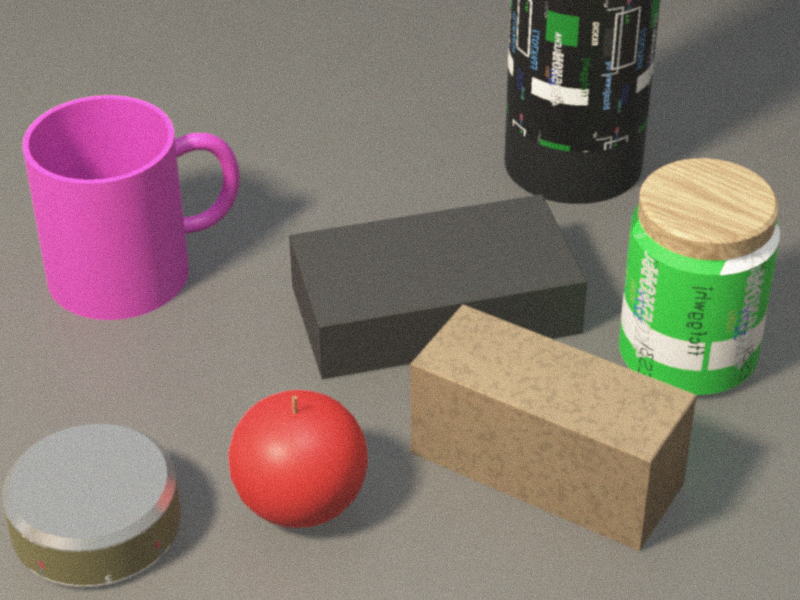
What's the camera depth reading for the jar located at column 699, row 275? approximately 89.3 cm
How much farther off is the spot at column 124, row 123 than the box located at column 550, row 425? approximately 16.0 cm
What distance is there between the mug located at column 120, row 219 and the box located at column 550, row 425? approximately 27.2 cm
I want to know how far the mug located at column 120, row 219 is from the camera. approximately 96.0 cm
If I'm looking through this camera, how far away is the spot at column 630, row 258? approximately 92.8 cm
